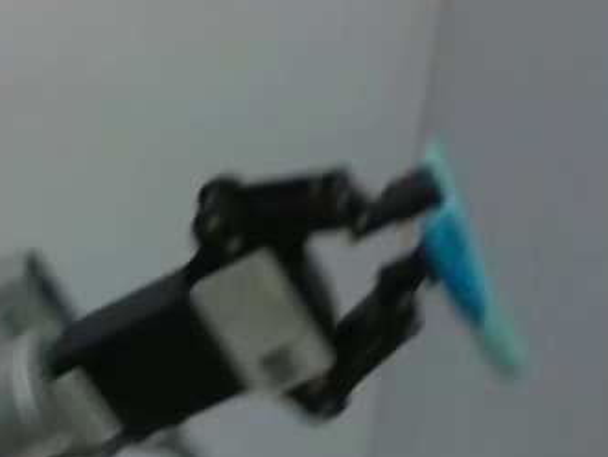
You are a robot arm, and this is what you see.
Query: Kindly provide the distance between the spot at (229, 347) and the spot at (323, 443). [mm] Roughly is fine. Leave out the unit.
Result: 567
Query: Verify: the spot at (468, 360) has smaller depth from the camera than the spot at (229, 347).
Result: No.
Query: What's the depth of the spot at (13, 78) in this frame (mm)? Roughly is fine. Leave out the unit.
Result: 838
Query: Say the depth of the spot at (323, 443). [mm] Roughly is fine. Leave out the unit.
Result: 934
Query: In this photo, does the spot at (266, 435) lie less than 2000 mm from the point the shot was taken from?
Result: Yes.
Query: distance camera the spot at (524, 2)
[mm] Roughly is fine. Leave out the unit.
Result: 876
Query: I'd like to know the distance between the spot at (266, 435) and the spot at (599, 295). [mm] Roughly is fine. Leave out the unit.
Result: 308
